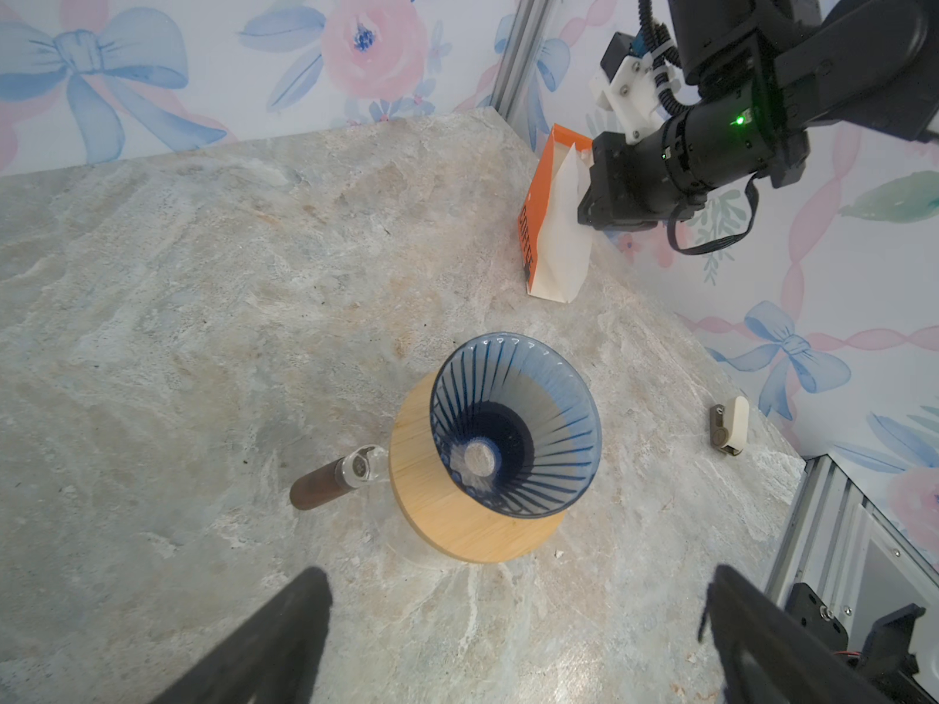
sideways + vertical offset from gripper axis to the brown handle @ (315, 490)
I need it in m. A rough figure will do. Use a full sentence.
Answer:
The sideways and vertical offset from the gripper's axis to the brown handle @ (315, 490) is 0.13 m left and 0.09 m down.
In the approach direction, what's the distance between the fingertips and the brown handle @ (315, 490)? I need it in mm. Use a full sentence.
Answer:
Along the tool axis, the brown handle @ (315, 490) sits beyond the tool tip by 131 mm.
